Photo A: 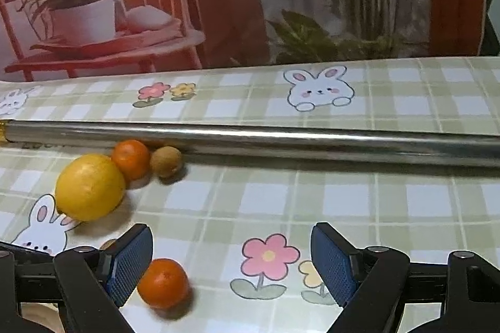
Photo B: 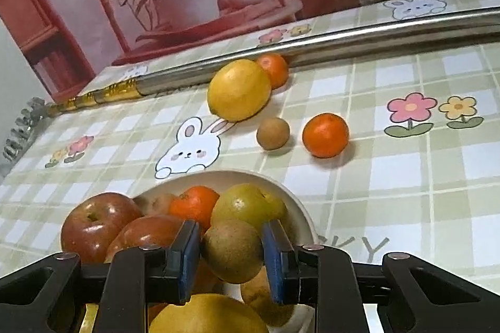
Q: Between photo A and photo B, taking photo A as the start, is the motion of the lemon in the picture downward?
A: No
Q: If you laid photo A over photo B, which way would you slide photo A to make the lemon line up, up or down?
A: Up
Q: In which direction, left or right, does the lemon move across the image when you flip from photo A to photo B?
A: Right
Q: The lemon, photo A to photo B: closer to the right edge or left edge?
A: Right edge
